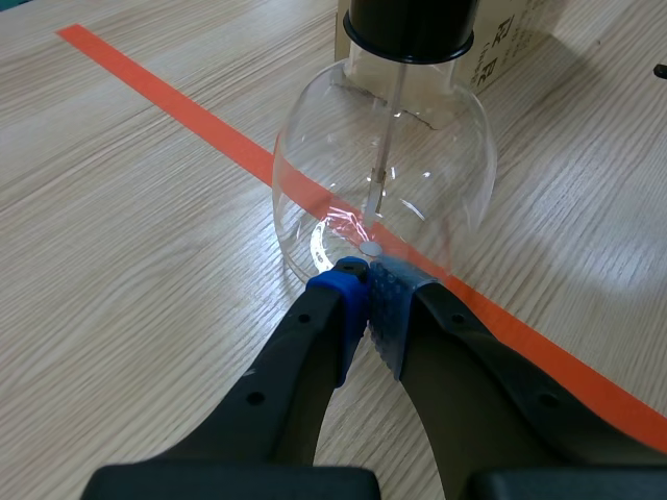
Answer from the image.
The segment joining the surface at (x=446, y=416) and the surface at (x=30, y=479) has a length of 16.4 cm.
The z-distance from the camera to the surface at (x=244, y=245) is 21.6 cm.
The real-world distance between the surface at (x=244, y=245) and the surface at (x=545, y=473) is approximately 18.9 cm.
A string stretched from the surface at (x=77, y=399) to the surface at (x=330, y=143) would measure 14.9 cm.
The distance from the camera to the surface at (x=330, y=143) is 14.1 cm.
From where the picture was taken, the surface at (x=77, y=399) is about 17.1 cm away.
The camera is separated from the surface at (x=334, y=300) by 9.8 cm.
